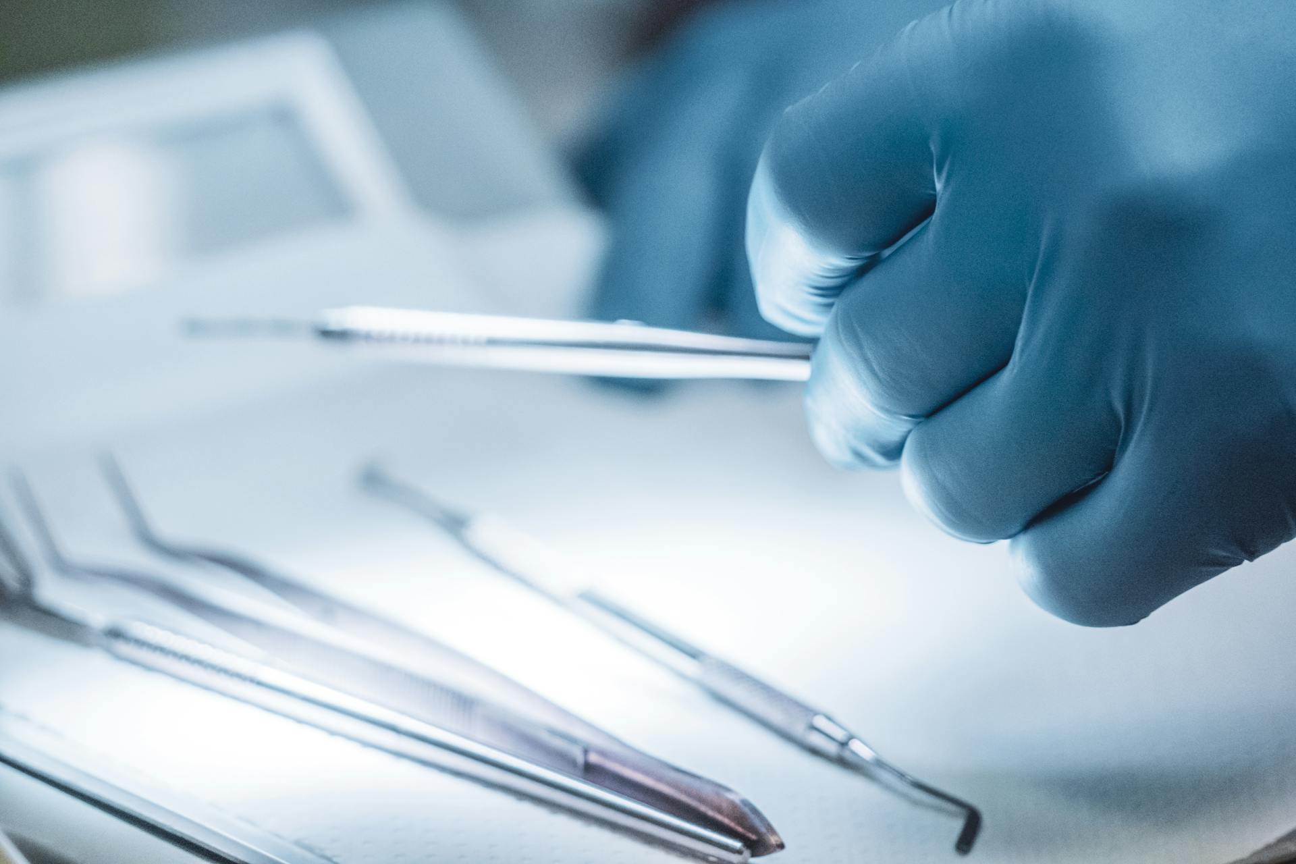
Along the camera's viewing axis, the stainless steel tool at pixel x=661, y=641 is 28.8 cm out.
